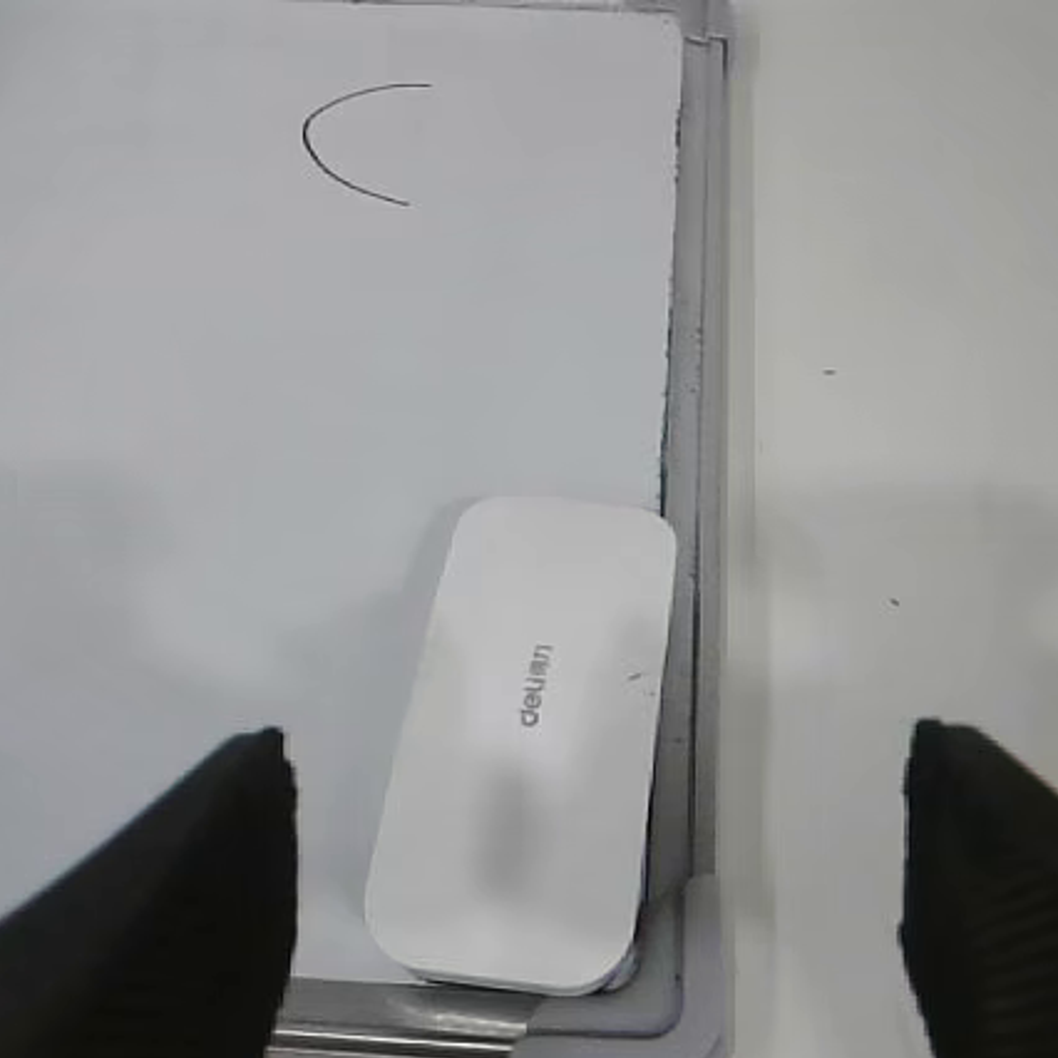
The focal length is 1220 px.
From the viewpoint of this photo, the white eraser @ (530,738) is 30.7 cm away.
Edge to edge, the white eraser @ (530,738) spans 6.4 cm.
